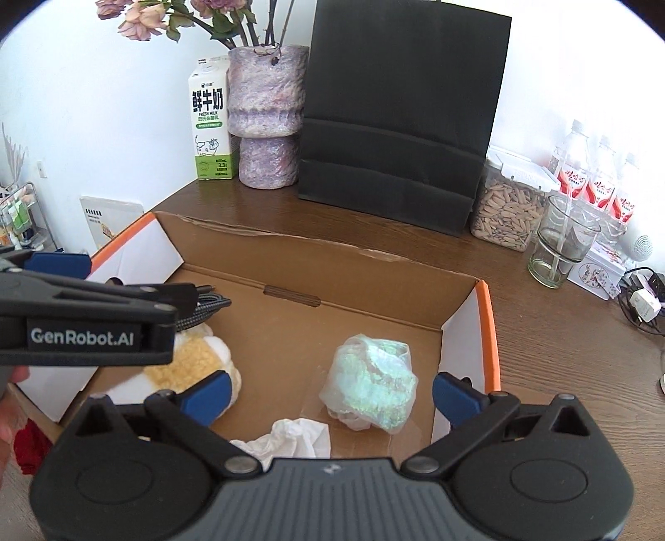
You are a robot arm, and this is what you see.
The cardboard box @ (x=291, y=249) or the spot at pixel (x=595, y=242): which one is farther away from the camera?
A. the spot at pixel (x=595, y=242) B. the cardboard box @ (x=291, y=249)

A

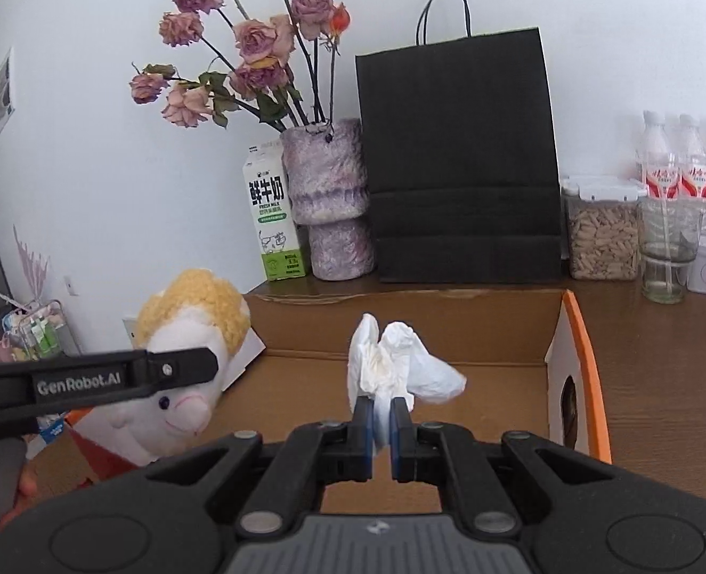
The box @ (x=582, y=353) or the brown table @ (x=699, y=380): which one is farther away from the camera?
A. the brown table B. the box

A

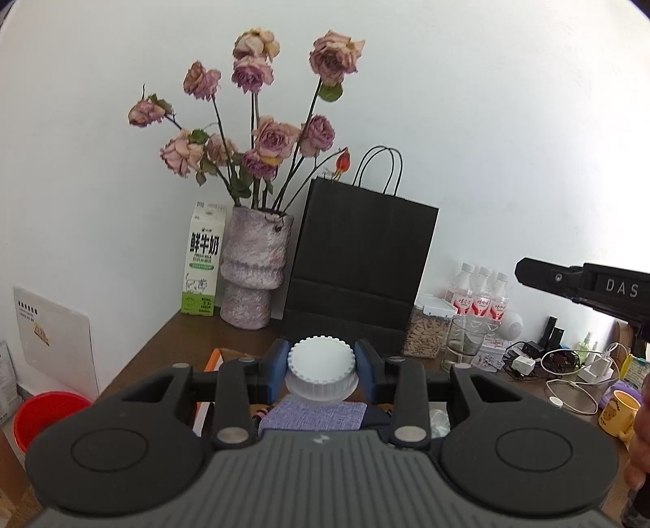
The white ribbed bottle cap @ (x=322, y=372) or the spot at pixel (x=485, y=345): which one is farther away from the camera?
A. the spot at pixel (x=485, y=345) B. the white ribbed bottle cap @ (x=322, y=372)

A

